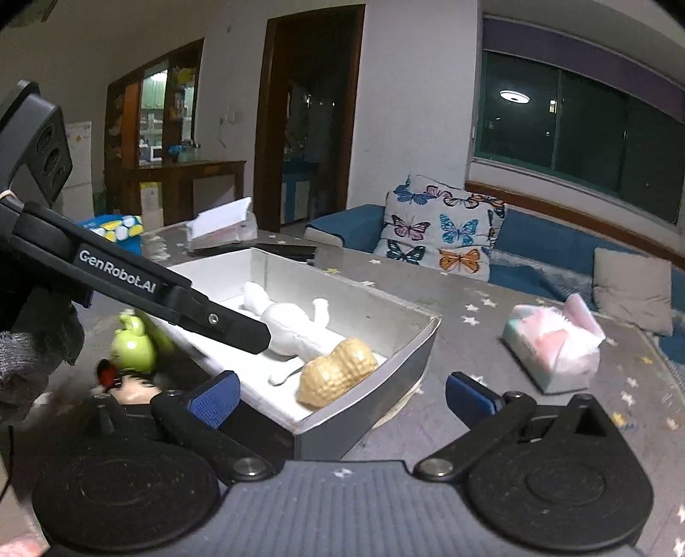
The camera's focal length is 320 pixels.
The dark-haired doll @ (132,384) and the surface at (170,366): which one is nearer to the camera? the dark-haired doll @ (132,384)
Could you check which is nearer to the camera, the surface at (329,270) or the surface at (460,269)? the surface at (329,270)
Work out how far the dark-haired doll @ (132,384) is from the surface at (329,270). 0.42m
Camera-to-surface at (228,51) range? 2.18m
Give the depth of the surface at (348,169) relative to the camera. 2.17m
